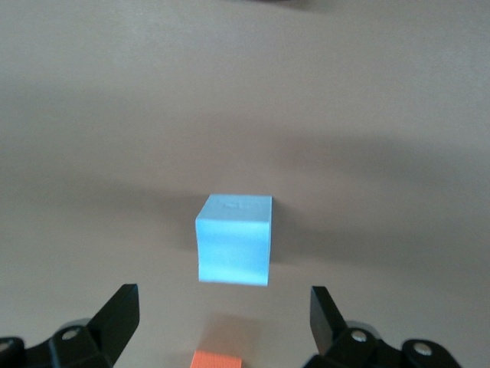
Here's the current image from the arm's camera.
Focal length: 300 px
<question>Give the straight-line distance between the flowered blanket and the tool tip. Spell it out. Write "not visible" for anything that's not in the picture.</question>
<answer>not visible</answer>
<question>Is a blue block visible? Yes or no?</question>
<answer>yes</answer>
